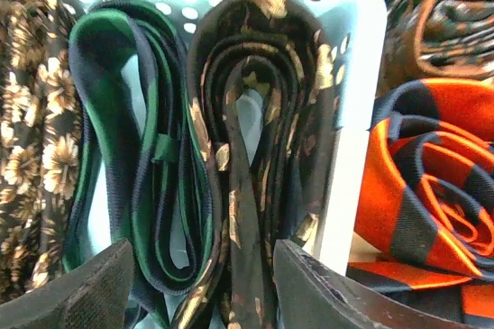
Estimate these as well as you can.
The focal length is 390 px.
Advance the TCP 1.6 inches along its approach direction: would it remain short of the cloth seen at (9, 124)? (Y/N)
Y.

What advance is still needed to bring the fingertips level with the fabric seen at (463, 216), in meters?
0.044 meters.

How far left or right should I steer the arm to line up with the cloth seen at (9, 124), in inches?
Left 4.1 inches.

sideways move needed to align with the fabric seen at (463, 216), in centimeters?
Right 13.9 centimeters.

